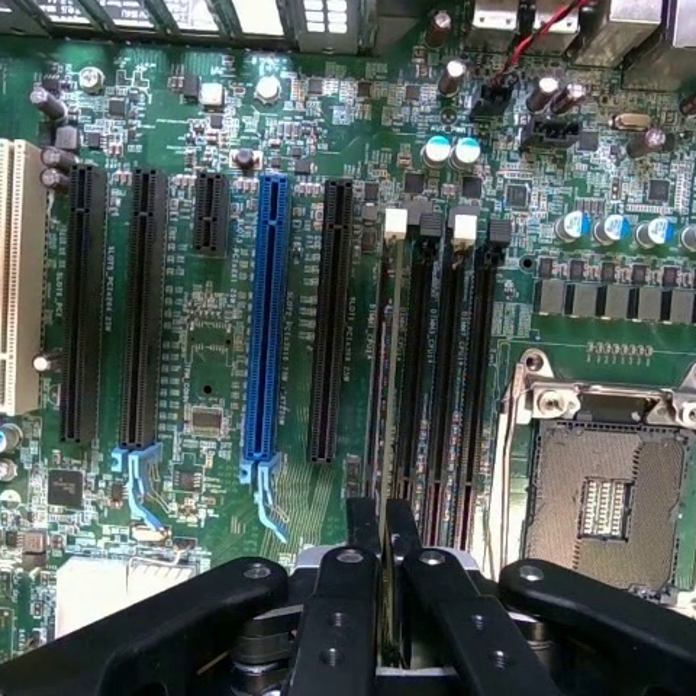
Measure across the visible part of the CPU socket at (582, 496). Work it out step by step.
Real size ≈ 4.9 cm
Opposite edges: (531, 488), (676, 512)
Size in pixels = √((676 − 531)² + (512 − 488)²) = 147 px
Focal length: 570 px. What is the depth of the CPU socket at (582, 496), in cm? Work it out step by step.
Distance from the camera = focal length × real size ÷ size in pixels = 570 × 4.9 ÷ 147 = 19.0 cm
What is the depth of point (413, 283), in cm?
18.5
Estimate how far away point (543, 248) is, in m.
0.186
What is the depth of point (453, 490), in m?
0.189
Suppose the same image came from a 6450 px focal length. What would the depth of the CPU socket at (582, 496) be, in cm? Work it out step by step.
Distance from the camera = focal length × real size ÷ size in pixels = 6450 × 4.9 ÷ 147 = 215.0 cm
